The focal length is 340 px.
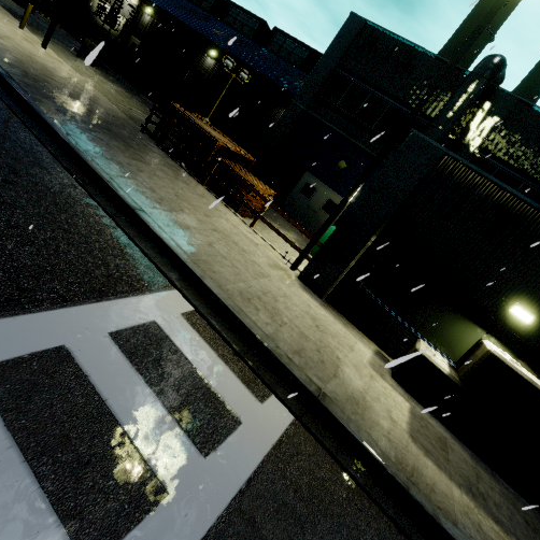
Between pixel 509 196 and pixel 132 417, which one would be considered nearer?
pixel 132 417

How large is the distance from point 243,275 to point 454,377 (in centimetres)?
516

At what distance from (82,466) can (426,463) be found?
18.1ft

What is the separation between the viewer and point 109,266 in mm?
5409

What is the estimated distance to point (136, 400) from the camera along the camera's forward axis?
3814mm

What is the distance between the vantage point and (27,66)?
10777 mm

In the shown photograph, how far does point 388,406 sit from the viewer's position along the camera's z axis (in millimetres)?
7019

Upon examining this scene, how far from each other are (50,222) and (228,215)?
620 cm

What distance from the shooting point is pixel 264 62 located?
22.7 meters

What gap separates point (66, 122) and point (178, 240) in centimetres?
504

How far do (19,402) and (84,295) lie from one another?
175cm

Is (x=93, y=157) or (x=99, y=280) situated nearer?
(x=99, y=280)

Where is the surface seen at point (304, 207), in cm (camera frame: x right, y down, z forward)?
(188, -347, 1857)

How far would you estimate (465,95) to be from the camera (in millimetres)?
14086

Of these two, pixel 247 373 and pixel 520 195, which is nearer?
pixel 247 373

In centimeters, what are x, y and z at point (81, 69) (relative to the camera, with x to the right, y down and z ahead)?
(-989, -1051, 1709)

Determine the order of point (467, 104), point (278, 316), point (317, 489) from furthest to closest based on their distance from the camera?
point (467, 104)
point (278, 316)
point (317, 489)

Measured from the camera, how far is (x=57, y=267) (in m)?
4.66

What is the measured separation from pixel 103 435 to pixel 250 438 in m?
1.81

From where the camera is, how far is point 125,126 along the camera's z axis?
12.3m

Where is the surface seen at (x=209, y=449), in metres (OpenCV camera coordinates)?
(-0.67, 1.96, 3.92)

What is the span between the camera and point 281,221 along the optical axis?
54.9 ft

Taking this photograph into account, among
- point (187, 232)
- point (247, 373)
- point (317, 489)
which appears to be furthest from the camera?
point (187, 232)
